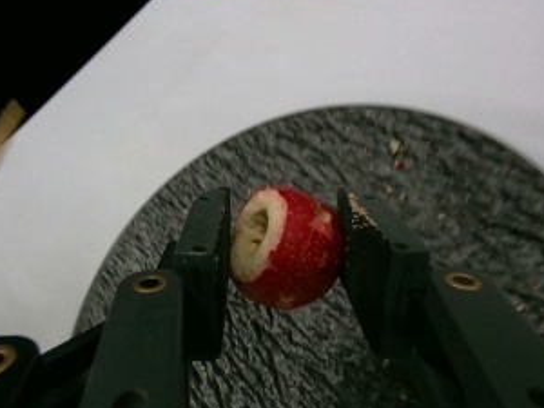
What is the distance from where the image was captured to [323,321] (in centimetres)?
15.3

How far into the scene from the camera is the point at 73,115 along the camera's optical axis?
0.387 meters

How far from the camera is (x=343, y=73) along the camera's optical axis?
0.253 m

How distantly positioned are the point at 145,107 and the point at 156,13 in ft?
0.615

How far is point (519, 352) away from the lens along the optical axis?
0.054 meters

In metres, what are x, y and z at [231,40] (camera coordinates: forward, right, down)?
(0.344, -0.036, -0.144)

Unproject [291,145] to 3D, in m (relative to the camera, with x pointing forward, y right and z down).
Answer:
(0.204, 0.010, -0.030)

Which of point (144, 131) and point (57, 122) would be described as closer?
point (144, 131)

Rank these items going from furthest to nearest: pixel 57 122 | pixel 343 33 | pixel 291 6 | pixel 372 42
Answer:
pixel 57 122 → pixel 291 6 → pixel 343 33 → pixel 372 42

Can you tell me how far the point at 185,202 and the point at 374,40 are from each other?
0.163 m

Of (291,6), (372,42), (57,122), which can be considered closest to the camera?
(372,42)

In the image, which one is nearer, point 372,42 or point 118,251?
point 118,251

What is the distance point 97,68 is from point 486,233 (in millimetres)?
433

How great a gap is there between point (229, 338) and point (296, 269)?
9.1 cm

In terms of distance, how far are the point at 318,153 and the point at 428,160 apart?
5.3 cm

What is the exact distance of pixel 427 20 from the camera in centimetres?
24.9

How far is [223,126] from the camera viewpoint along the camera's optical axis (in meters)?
0.273

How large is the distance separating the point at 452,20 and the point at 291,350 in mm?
214

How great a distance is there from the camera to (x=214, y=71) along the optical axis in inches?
12.76

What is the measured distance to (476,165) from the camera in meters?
0.153

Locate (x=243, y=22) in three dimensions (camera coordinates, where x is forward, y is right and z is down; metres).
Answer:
(0.354, -0.026, -0.165)

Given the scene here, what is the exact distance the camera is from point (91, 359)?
0.067 m

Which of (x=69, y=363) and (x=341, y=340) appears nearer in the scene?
(x=69, y=363)
